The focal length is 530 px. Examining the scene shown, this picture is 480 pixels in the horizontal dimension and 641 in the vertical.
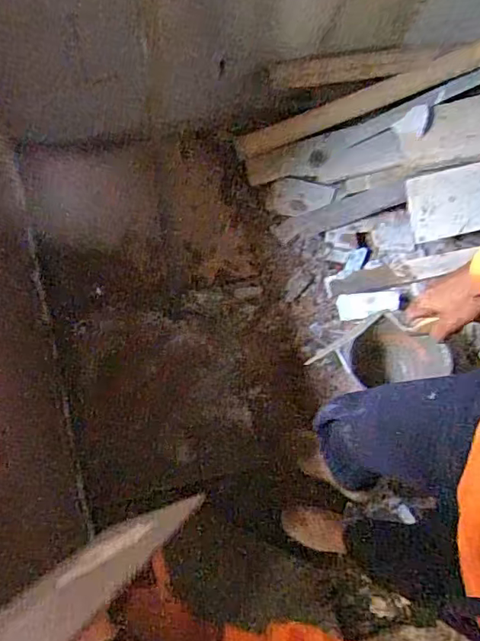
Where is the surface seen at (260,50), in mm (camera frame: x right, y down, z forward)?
(47, -644, 1349)

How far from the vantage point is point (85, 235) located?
1.407 m

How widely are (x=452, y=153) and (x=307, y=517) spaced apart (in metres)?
0.971

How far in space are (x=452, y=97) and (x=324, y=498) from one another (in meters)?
1.041

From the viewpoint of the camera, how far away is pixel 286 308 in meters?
1.473

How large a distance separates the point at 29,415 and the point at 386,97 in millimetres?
1197

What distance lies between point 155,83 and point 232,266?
0.491m

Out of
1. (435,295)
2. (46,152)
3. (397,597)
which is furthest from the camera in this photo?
(46,152)

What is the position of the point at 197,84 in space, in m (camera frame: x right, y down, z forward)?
(-0.111, -0.593, 1.398)

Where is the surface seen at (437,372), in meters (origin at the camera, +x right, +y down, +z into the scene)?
(0.488, 0.132, 1.337)

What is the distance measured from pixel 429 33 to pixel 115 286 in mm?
974

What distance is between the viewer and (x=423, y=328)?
2.359 ft

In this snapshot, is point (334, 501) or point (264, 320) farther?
point (264, 320)

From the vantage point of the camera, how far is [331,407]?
2.914ft

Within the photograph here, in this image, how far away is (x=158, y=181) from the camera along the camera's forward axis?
146.7 centimetres

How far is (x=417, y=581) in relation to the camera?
123.8 centimetres

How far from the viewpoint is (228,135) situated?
1.468 metres

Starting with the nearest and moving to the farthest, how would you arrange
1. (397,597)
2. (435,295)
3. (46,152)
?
(435,295)
(397,597)
(46,152)

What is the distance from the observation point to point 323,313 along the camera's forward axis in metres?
1.461

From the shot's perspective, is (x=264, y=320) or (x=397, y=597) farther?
(x=264, y=320)

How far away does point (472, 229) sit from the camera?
1.355 m

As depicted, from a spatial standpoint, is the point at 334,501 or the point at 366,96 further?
the point at 366,96

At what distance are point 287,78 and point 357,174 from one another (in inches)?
11.83
